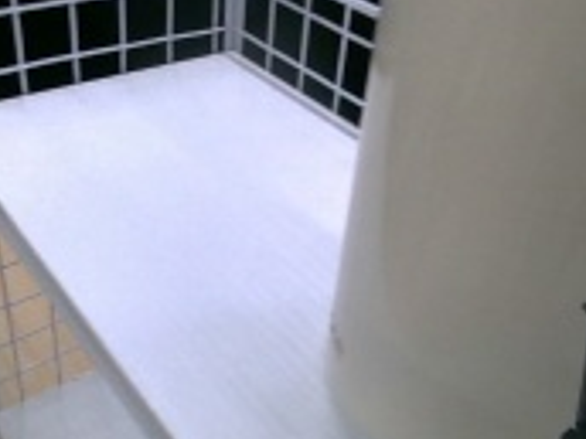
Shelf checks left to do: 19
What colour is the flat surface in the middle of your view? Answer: The flat surface is white.
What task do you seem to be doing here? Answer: Unclear; perhaps working at a shelf
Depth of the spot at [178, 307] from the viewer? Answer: 217 mm.
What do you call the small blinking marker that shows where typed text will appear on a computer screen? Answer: The cursor
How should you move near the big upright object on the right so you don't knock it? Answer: Move slowly and leave some clearance around it so you don't bump or tip it.
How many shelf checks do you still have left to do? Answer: You have 19 shelf checks left to do.
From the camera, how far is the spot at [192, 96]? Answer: 336 mm.
